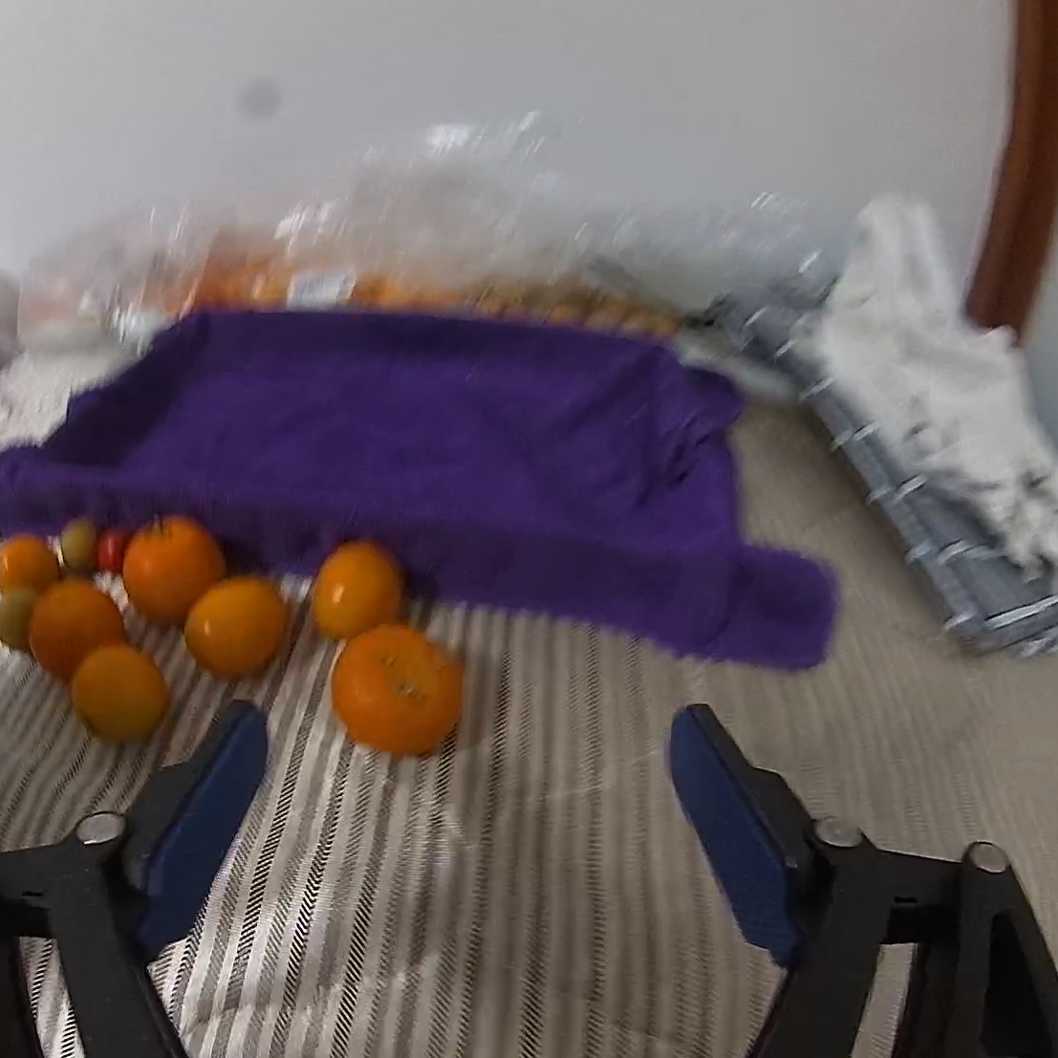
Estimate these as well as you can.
In pixel coordinates, is x of the larger orange fruit at (396, 688) minus x of the small red fruit at (114, 542) positive or negative?
a: negative
b: positive
=> b
If a divider were set up midway between the small red fruit at (114, 542) and the larger orange fruit at (396, 688), which compartment would the small red fruit at (114, 542) end up in, from the camera's view: right or left?
a: right
b: left
=> b
